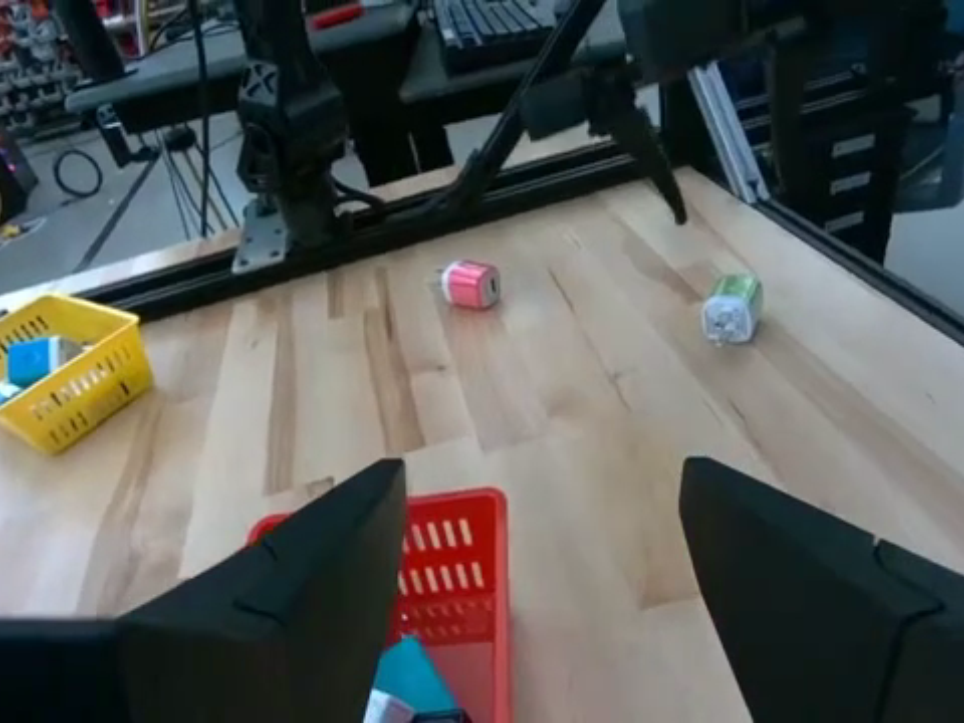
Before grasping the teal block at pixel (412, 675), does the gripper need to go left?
Yes
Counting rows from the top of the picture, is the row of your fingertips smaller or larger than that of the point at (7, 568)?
Smaller
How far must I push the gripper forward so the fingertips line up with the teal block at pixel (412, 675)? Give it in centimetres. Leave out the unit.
9.7
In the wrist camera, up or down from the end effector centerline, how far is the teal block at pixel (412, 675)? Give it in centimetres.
14.1 down
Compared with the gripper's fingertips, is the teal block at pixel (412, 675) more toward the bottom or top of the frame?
Bottom
